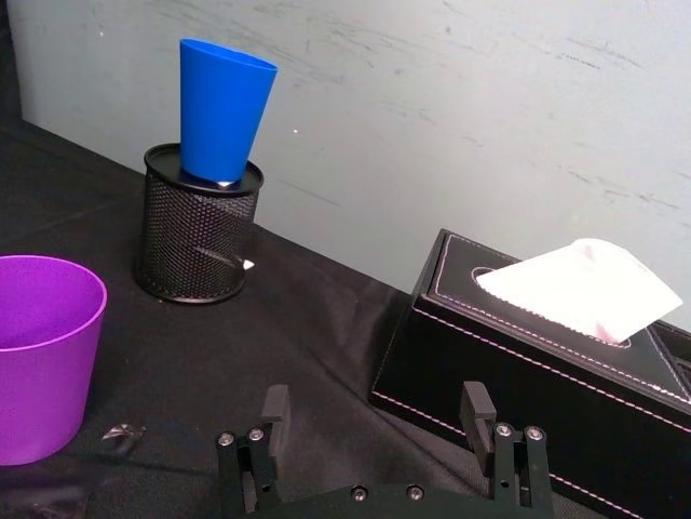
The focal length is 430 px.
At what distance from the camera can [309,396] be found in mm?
282

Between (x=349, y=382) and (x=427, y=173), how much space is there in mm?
423

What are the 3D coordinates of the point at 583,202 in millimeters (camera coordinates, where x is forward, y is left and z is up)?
(585, -331, 80)

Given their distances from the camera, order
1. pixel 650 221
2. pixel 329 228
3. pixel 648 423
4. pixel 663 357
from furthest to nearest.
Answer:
pixel 329 228 > pixel 650 221 > pixel 663 357 > pixel 648 423

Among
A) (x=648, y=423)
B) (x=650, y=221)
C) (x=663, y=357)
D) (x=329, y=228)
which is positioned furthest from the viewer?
(x=329, y=228)

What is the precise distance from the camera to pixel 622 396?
241mm

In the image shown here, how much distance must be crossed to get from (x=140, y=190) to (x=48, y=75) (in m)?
0.599

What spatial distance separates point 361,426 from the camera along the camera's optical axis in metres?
0.273

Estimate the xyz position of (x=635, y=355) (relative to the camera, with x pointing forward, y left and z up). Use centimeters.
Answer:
(27.3, -18.9, -6.2)

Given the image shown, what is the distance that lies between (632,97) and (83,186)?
63.9cm

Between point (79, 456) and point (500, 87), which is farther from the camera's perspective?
point (500, 87)

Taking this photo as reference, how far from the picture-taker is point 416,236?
0.690 metres

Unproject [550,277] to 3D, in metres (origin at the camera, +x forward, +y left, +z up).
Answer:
(0.286, -0.139, -0.011)

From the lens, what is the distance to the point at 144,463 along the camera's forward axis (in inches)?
8.30

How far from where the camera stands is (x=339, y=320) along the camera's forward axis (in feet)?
1.198

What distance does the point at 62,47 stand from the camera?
79.2 centimetres

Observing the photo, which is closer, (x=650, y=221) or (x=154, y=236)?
(x=154, y=236)

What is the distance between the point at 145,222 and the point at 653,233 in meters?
0.620

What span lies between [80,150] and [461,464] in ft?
1.681

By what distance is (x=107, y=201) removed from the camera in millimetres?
414

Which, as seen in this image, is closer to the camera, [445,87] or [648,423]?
[648,423]

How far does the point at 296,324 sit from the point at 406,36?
0.453 m

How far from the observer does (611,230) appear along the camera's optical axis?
0.587 meters
